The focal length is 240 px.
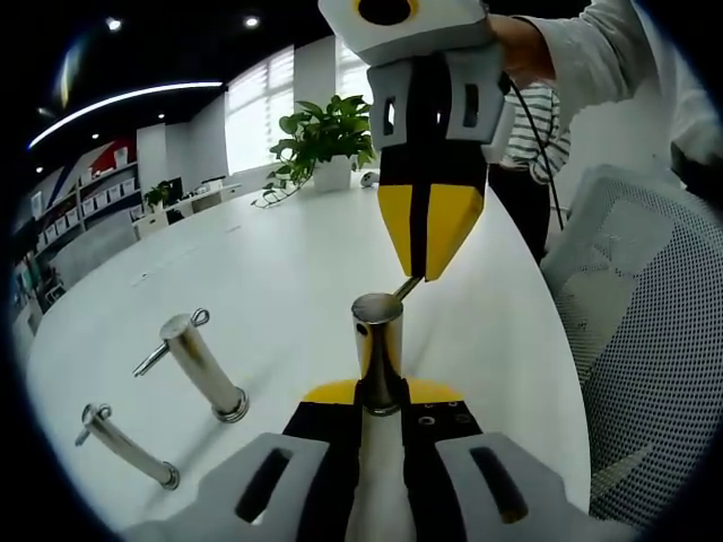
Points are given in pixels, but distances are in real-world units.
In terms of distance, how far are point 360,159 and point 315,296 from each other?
787 millimetres

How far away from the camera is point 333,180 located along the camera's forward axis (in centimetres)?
75.3

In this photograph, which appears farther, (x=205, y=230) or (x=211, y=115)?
(x=211, y=115)

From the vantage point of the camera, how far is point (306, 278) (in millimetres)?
246

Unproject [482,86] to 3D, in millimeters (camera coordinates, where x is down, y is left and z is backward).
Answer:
(-89, -49, -78)

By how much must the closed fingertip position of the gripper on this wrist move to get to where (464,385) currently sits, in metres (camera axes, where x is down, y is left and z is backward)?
(0.006, -0.048, -0.008)

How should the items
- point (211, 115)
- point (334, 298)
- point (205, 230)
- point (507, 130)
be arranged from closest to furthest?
point (507, 130) → point (334, 298) → point (205, 230) → point (211, 115)

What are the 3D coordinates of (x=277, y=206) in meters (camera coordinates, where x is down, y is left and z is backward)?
(-0.207, 0.297, -0.641)

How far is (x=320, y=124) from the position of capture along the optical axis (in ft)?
2.110

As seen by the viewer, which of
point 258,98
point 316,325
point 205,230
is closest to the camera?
point 316,325

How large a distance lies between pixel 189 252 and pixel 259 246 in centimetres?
18.4

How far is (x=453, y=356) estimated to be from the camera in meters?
0.145

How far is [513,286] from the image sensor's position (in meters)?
0.214

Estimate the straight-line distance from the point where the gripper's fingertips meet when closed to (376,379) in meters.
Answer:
0.023

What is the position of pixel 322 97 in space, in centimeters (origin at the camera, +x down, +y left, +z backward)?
(-206.1, 64.0, -214.0)

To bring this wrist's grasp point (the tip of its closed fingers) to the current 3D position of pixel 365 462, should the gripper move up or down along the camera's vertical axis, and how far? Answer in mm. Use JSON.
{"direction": "down", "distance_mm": 29}

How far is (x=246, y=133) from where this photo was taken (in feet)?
9.274

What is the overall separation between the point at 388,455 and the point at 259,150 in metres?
3.834

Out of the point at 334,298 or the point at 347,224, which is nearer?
the point at 334,298

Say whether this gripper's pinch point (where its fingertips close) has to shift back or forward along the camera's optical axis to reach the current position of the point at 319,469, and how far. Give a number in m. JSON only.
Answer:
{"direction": "back", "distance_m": 0.068}

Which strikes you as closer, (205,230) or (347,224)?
(347,224)

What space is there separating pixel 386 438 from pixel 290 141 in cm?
79.5

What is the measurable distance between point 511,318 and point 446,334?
0.060m

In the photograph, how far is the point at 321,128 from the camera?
635 mm

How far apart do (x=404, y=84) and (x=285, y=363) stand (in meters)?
0.186

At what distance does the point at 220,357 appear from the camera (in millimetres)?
143

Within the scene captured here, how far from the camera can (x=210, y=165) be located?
10.953ft
